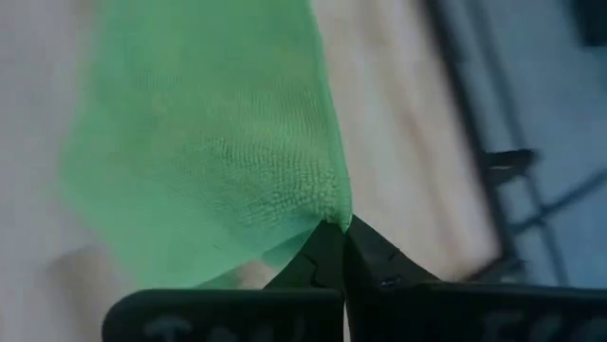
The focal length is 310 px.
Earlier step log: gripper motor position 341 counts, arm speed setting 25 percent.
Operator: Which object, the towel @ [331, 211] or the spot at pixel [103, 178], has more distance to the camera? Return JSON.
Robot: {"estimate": "spot at pixel [103, 178]"}
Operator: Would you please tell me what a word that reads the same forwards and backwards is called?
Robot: A word that reads the same forwards and backwards is called a palindrome.
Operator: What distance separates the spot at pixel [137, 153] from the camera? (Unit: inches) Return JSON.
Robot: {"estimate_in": 10.5}
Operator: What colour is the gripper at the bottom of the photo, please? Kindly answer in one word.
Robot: Black
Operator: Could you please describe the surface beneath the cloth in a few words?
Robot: A pale, light-coloured surface
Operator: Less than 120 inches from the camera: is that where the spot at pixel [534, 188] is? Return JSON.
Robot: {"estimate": true}
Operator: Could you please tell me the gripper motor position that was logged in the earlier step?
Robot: The logged gripper motor position was 341 counts.
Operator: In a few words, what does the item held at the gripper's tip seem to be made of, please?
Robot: Soft, textured fabric
